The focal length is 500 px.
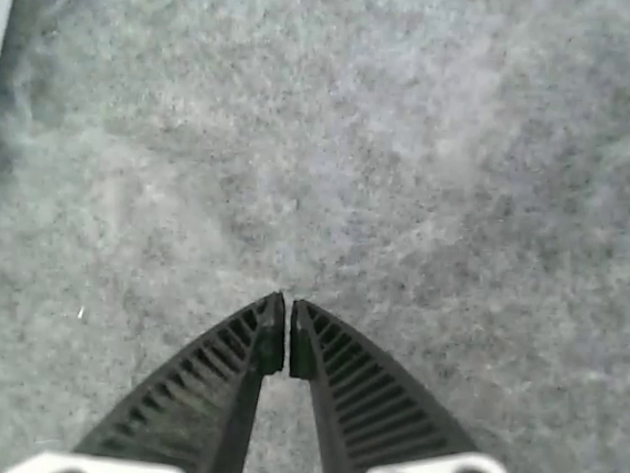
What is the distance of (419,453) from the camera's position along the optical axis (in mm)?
84

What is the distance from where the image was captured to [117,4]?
171 mm

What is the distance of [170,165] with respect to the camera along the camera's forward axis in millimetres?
170

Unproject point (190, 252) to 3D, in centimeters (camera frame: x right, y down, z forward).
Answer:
(-4.1, 0.5, 16.6)

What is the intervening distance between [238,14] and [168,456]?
0.139m

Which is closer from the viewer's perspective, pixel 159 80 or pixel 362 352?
pixel 362 352

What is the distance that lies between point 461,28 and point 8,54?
6.02 inches

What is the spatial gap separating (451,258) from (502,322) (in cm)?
2.5

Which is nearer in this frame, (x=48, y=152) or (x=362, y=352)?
(x=362, y=352)

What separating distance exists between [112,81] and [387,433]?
0.484 ft

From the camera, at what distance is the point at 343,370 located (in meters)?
0.105

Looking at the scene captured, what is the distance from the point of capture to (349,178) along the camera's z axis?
16.1cm

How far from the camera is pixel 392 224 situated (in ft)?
0.523

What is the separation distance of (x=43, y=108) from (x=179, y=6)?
0.193ft

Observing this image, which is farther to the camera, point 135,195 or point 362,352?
point 135,195

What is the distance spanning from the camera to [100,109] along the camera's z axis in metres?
0.174

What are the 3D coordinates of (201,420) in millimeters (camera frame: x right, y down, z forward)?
(-20, 33, 91)

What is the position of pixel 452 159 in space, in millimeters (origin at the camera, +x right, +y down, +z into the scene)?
(44, -25, 159)

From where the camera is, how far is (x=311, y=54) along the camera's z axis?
0.541ft

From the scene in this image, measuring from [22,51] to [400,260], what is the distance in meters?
0.147

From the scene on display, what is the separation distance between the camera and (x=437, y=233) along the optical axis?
0.158m
